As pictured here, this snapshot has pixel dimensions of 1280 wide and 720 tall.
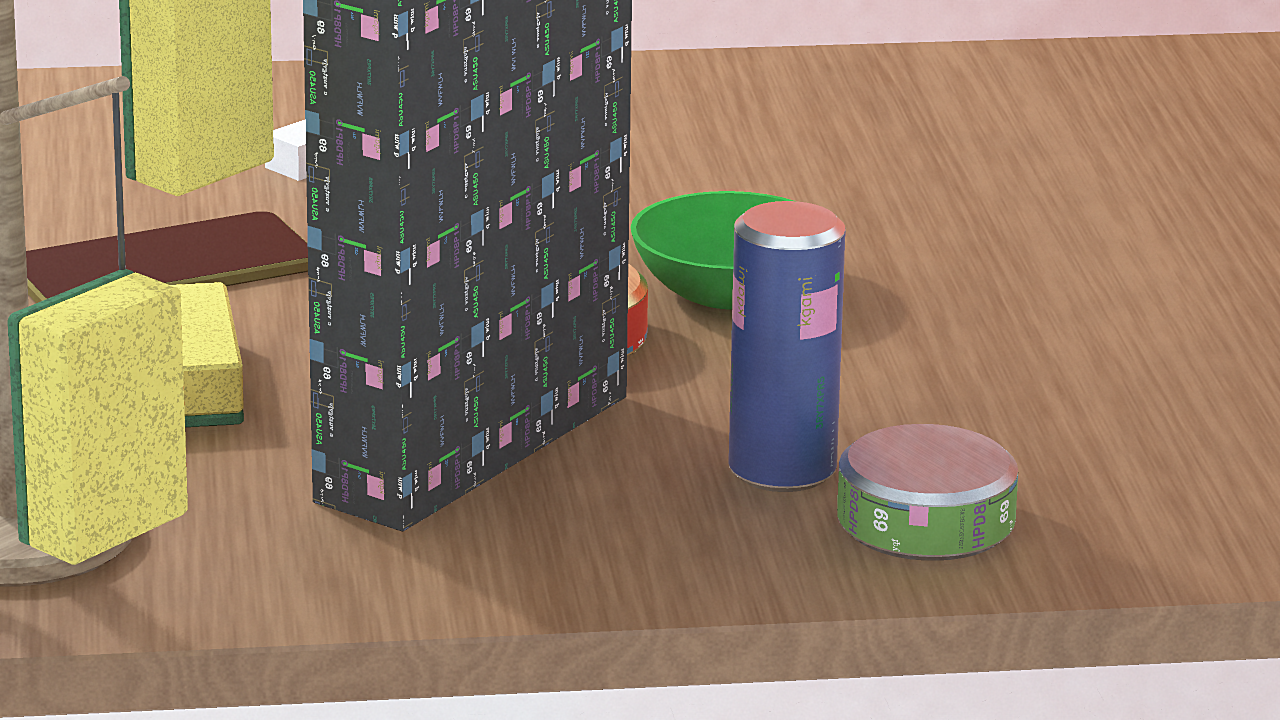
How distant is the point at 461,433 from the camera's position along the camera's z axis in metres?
2.077

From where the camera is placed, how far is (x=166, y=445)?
1870mm

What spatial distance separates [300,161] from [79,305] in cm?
63.4

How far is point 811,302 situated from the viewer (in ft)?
6.753

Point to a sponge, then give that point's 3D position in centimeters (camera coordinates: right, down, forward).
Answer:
[98,415], at (-22.9, 2.3, 183.2)

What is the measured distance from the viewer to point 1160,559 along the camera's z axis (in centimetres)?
204.1

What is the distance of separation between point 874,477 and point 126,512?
0.375m

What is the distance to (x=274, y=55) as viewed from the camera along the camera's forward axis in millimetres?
4715

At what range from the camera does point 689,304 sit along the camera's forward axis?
230.8 centimetres

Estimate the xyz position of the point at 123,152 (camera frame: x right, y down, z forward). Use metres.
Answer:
(-0.298, -0.120, 2.498)

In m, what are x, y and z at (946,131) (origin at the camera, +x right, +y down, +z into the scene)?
(0.180, -0.134, 2.546)

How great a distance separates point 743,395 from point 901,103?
53.9 centimetres

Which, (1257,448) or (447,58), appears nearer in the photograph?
(447,58)

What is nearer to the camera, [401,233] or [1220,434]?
[401,233]

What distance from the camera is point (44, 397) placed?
1822 mm

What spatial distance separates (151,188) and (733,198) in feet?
1.113

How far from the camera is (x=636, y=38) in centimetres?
478.0
